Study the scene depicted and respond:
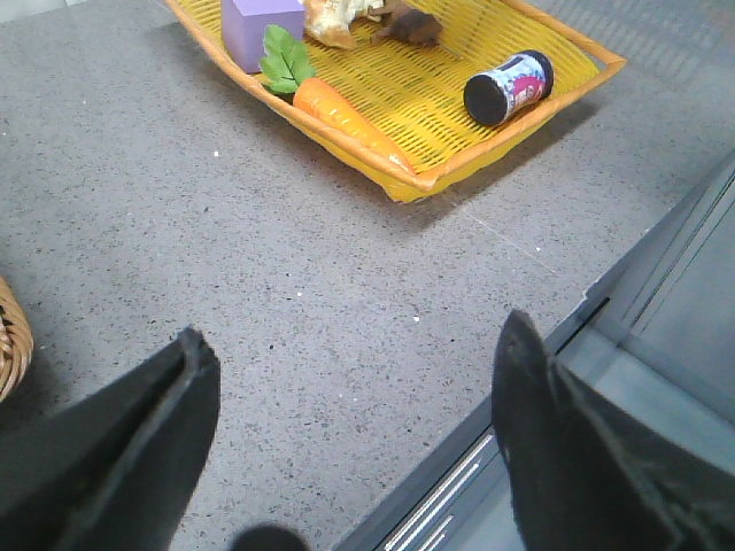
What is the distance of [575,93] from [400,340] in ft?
0.843

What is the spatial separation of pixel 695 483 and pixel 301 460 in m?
0.262

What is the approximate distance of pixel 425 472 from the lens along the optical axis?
1.047ft

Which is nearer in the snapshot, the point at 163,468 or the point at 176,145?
the point at 163,468

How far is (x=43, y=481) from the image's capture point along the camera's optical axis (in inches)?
2.44

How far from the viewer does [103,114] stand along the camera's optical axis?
507 mm

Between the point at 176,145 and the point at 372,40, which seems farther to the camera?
the point at 372,40

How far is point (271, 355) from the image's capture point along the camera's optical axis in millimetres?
347

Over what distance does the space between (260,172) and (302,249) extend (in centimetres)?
9.4

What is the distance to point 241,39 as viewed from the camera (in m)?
0.510

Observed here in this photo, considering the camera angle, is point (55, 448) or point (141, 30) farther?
point (141, 30)

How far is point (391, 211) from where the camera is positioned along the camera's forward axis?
1.452ft

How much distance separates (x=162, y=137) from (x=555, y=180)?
340 mm

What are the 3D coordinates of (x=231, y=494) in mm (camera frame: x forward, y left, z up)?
(289, 70, -124)

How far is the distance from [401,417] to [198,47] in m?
0.458

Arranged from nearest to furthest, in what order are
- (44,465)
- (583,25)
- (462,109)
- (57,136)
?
(44,465)
(57,136)
(462,109)
(583,25)

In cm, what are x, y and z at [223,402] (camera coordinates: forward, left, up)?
(32.3, 8.3, -8.7)

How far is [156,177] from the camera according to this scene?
0.453m

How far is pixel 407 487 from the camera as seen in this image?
1.013ft

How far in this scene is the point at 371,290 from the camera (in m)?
0.387

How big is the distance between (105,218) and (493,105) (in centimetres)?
33.0

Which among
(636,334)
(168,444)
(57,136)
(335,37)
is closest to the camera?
(168,444)

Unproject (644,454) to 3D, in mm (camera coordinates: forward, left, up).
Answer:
(72, -35, -26)
